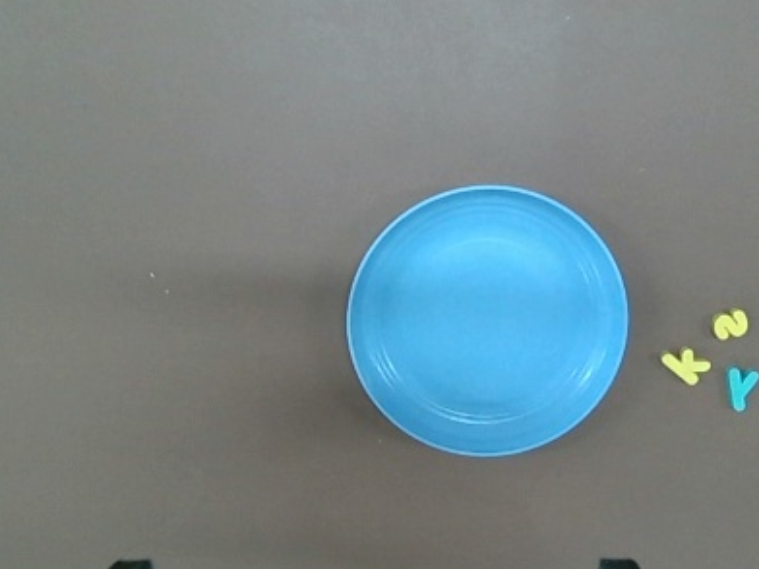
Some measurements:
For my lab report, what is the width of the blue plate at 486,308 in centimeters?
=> I'd say 19.7 centimeters.
